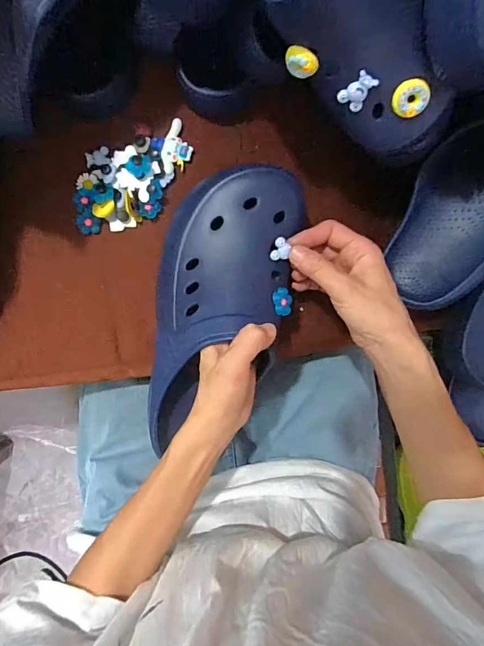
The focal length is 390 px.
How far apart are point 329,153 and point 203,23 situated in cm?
17.5

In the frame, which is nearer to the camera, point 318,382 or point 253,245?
point 253,245

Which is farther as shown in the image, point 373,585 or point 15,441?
point 15,441

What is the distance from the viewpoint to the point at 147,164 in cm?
38.4

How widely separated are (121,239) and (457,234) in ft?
1.103

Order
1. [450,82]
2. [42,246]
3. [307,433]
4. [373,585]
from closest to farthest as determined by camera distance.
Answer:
[450,82], [373,585], [42,246], [307,433]

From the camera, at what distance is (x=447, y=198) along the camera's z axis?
395 mm

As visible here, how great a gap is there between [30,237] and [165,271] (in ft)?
0.506

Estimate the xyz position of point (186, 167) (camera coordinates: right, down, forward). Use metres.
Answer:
(-0.060, -0.166, 0.413)

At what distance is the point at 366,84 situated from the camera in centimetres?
27.8

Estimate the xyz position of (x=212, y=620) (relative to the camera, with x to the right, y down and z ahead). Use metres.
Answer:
(-0.020, 0.194, 0.264)

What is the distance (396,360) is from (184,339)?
0.177 metres

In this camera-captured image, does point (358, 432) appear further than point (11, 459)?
No

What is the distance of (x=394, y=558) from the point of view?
1.109ft

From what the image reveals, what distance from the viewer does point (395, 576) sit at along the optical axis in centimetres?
31.9

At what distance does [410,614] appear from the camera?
0.281m

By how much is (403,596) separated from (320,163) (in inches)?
15.51

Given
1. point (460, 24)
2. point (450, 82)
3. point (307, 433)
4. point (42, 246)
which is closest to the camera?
point (460, 24)

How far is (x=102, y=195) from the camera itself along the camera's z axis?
384mm

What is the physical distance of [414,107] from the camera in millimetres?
284

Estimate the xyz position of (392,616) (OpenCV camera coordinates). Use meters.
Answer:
(0.099, 0.195, 0.277)

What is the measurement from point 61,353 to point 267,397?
10.71 inches

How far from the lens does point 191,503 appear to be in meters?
0.342
